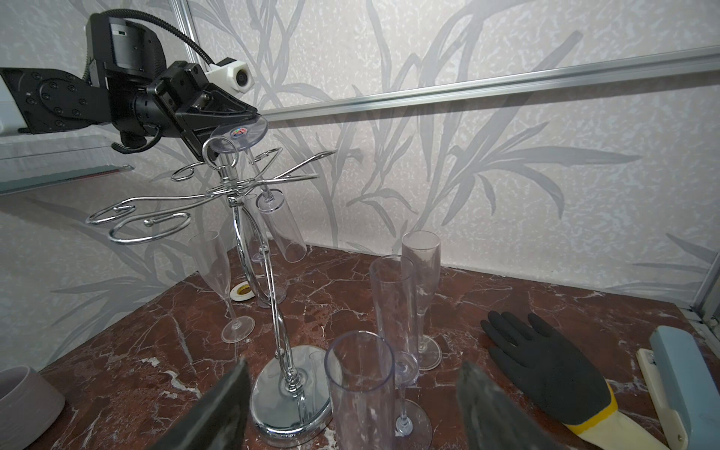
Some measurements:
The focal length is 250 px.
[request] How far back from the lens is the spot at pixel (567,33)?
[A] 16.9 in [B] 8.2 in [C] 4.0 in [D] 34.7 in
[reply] [A] 16.9 in
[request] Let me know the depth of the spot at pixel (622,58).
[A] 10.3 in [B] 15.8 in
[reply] [B] 15.8 in
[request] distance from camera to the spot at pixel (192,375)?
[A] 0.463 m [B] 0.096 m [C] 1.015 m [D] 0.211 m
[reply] [A] 0.463 m
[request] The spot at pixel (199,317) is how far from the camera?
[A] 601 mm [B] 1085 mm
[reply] [A] 601 mm
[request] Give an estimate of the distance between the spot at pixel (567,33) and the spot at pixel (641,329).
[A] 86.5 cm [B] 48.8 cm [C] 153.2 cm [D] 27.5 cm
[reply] [B] 48.8 cm
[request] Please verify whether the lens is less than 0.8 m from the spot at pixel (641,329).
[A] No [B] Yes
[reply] [B] Yes
